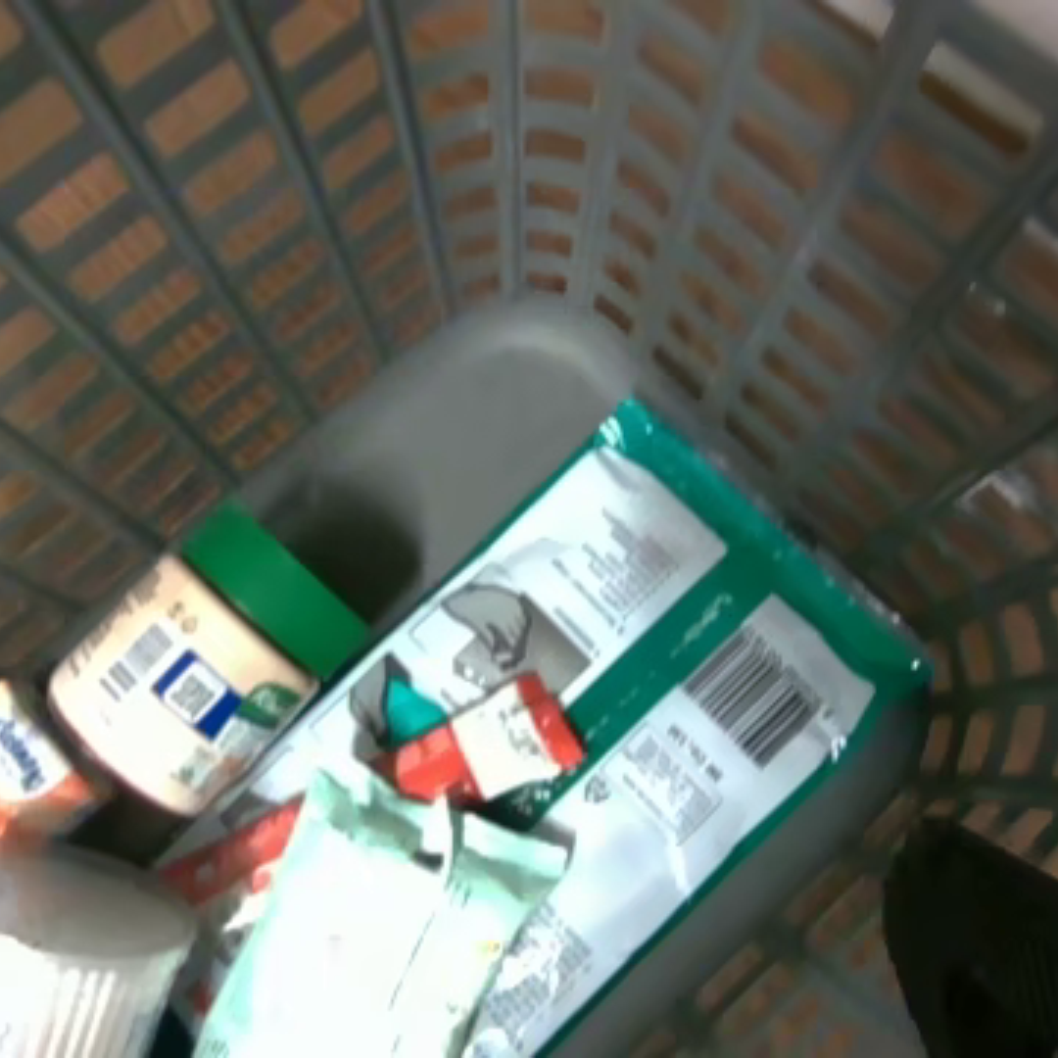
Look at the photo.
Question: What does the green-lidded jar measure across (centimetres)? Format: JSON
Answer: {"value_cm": 8.1}

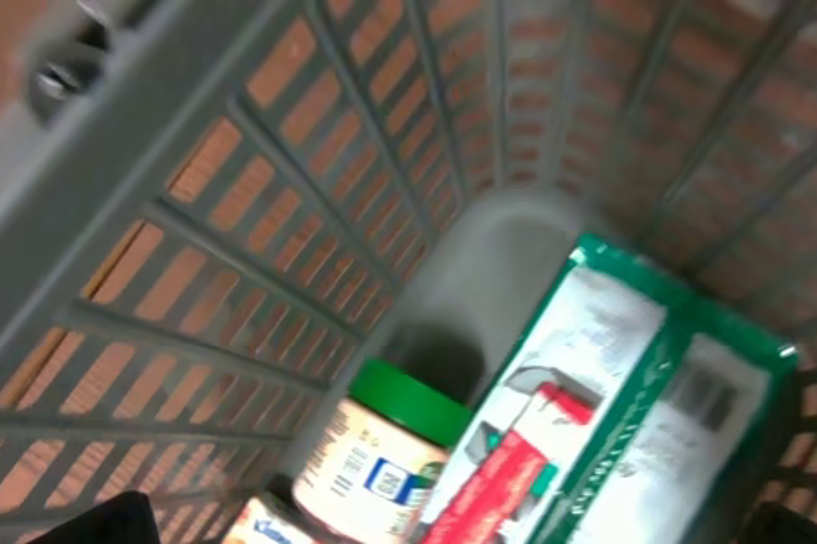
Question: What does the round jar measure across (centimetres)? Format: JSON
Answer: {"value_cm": 6.0}

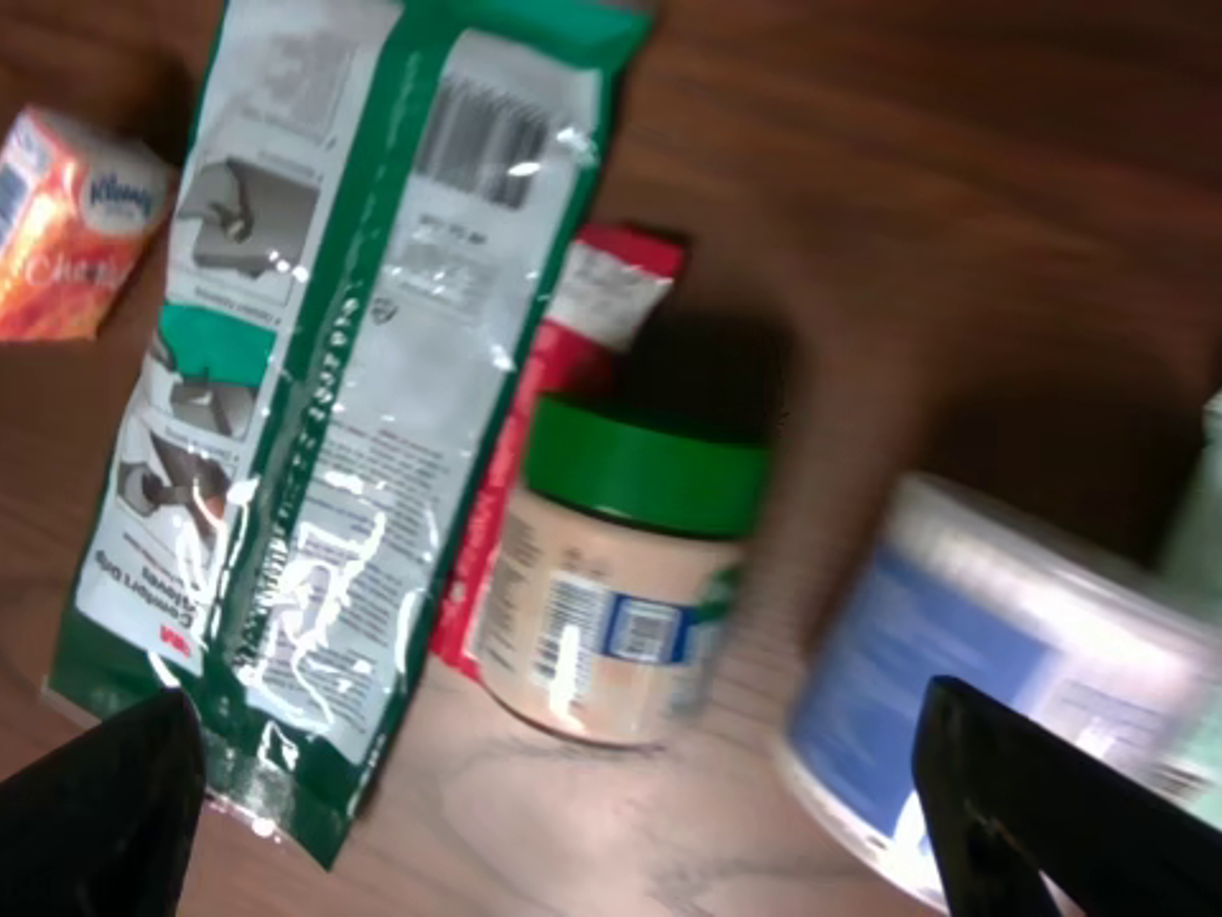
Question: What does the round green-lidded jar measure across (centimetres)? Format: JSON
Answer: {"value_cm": 6.2}

